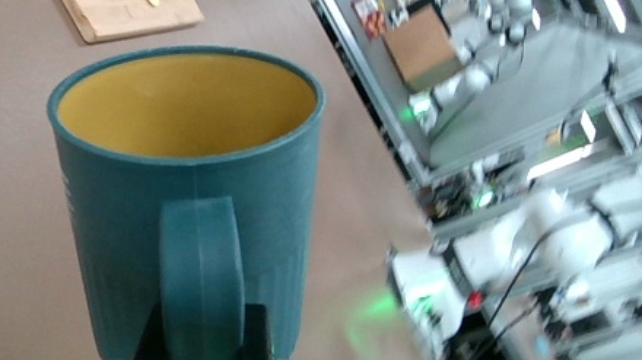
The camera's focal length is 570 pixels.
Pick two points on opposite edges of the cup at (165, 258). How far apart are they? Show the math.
Actual size ~ 6.6 cm
Edges: (81, 275), (309, 229)
Size in the image = sqrt((309 - 81)**2 + (275 - 229)**2) = 233 px
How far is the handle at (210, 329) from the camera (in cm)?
11.8
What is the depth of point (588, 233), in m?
1.052
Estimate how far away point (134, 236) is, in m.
0.139
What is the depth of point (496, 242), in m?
1.168
